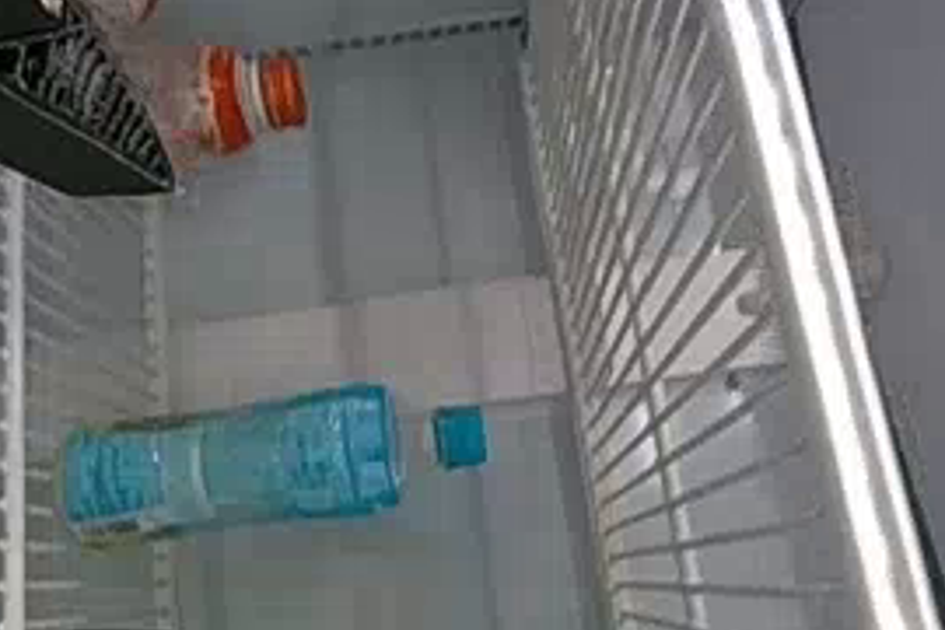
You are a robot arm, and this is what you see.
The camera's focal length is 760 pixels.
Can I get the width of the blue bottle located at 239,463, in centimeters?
5.6 cm
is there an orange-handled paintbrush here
No
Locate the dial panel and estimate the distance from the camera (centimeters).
I can't see the dial panel here.
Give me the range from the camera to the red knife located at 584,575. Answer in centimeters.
I don't see a red knife.
